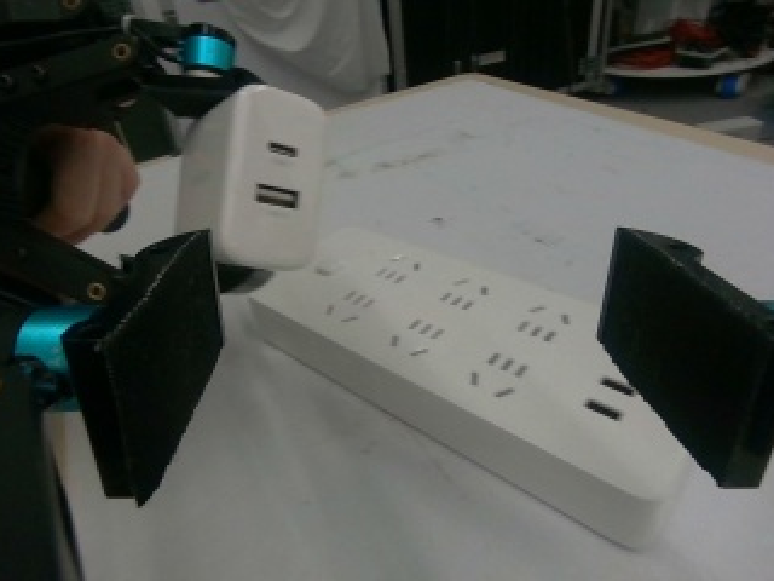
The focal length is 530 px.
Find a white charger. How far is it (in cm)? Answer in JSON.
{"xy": [255, 141], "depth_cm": 13.5}
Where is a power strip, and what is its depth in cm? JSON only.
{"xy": [453, 344], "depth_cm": 23.0}
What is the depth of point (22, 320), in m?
0.082
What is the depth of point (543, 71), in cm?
143.8
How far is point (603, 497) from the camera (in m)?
0.172
